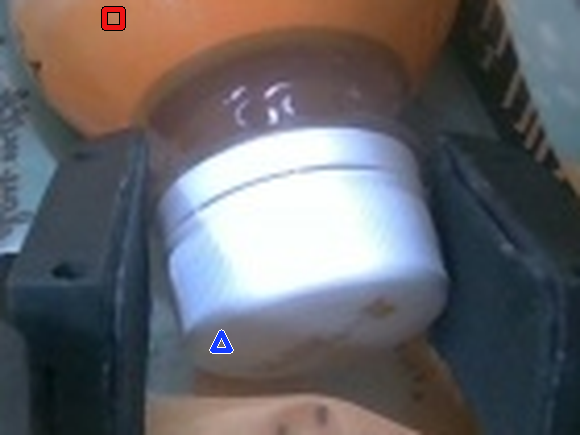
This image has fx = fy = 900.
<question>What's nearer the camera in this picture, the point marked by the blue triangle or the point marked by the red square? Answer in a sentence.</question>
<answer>Between the point marked by the blue triangle and the point marked by the red square, the lens is nearest to the point marked by the blue triangle.</answer>
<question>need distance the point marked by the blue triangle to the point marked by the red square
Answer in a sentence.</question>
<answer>In the real scene, the point marked by the blue triangle and the point marked by the red square are separated by 51 millimetres, point to point.</answer>
